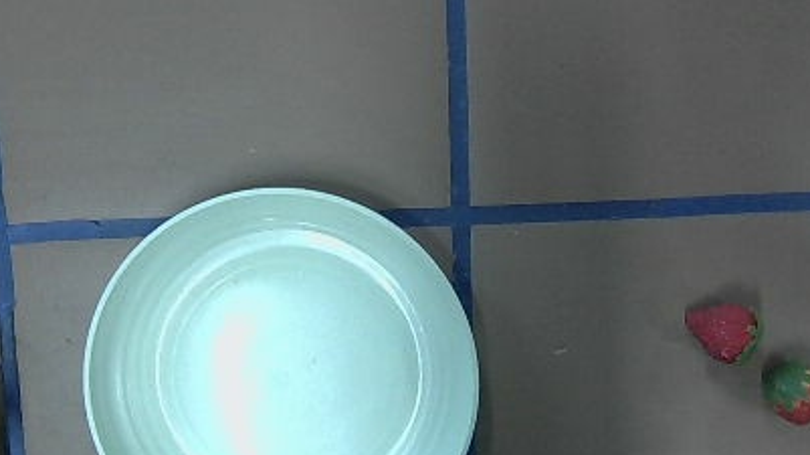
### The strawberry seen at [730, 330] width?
3.3 cm

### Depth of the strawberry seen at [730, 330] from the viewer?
47.0 cm

